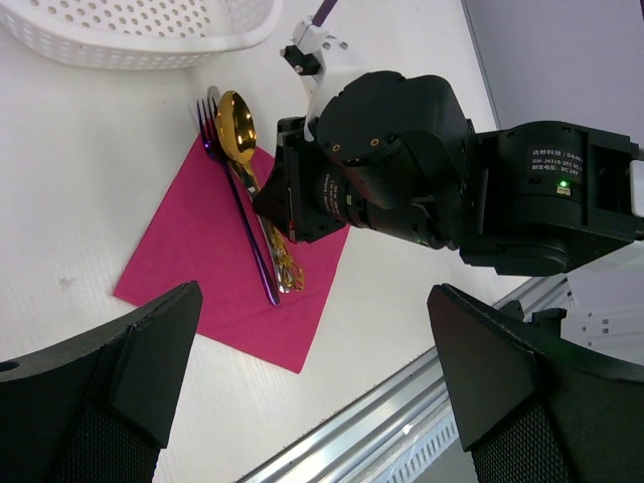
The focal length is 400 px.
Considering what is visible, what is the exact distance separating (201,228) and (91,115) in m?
0.13

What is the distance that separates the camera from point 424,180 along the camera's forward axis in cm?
21.5

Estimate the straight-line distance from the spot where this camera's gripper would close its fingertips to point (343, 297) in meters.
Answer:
0.32

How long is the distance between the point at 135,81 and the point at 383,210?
26.6 centimetres

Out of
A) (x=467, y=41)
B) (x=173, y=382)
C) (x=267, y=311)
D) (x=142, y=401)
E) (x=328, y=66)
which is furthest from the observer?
(x=467, y=41)

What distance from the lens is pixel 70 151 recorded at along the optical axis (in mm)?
320

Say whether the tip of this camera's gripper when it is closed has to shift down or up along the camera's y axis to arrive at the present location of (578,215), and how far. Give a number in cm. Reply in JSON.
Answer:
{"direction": "up", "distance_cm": 3.2}

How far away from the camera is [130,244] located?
336 millimetres

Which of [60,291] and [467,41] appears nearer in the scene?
[60,291]

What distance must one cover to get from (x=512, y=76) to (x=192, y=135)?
0.68 meters

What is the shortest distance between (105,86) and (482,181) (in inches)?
12.68

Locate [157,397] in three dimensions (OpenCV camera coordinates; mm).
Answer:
(-46, 43, 109)

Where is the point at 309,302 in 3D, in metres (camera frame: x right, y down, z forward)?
(-0.015, 0.064, 0.435)

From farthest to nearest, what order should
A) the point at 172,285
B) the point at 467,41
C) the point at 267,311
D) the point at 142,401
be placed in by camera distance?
1. the point at 467,41
2. the point at 267,311
3. the point at 172,285
4. the point at 142,401

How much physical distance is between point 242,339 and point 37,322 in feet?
0.55

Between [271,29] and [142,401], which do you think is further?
[271,29]

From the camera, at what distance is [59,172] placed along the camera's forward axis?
1.027 feet

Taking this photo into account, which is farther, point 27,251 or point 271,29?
point 271,29

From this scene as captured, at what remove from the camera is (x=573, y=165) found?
0.21 m

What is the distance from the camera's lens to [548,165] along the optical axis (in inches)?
8.20

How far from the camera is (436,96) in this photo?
7.28 inches

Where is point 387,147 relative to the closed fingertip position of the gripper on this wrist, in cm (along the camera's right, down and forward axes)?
(3.4, -6.4, 4.0)

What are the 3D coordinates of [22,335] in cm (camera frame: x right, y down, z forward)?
(-22.0, 6.7, 28.5)

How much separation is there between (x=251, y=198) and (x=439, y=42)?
1.551ft

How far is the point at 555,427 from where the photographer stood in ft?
0.23

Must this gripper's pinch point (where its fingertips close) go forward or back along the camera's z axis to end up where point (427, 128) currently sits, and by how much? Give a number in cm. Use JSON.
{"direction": "forward", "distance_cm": 3.0}

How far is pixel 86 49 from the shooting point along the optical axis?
27.9 centimetres
